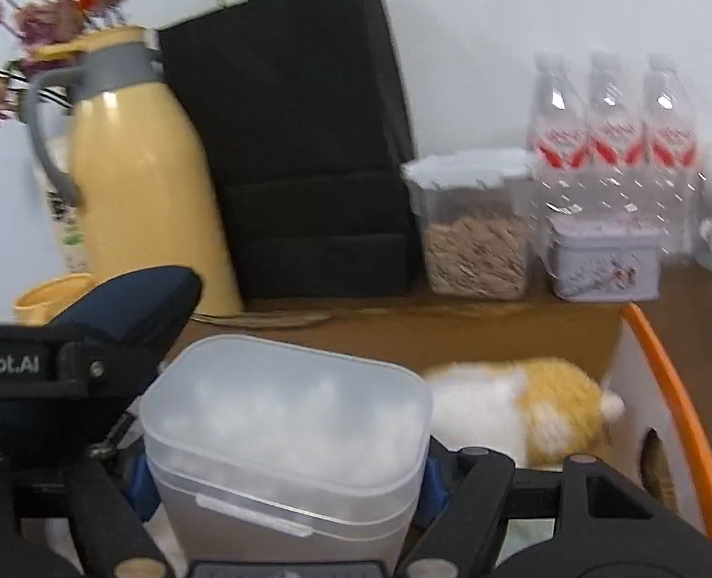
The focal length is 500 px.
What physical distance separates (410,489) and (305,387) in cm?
3.0

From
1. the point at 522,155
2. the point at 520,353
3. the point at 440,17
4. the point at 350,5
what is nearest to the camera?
the point at 520,353

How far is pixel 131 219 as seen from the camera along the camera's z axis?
0.40 m

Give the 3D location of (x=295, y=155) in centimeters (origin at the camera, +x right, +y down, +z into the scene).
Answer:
(-5.8, -13.3, 48.1)

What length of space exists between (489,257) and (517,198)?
0.197ft

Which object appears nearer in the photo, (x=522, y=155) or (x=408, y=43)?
(x=522, y=155)

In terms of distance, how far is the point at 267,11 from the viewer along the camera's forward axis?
0.43 m

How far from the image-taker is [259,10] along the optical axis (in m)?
0.43

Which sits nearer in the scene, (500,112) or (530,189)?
(530,189)

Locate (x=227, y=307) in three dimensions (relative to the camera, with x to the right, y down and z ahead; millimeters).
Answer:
(-125, 17, 475)

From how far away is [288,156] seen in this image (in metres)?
0.48

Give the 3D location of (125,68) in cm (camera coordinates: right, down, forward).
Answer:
(-20.0, -20.3, 38.0)

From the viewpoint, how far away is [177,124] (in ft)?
1.35

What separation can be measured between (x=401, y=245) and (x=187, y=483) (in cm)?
40.1

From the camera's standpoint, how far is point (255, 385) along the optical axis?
10.0 centimetres

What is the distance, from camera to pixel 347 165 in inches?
18.32

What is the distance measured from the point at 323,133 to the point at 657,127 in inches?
13.54

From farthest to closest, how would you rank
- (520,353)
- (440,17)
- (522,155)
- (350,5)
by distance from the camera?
(440,17)
(522,155)
(350,5)
(520,353)

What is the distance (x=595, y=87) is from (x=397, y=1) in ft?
0.77

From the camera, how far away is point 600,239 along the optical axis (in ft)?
1.31

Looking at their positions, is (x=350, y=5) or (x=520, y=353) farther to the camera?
(x=350, y=5)

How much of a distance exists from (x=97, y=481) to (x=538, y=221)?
0.44 metres

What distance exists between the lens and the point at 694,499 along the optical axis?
130 mm
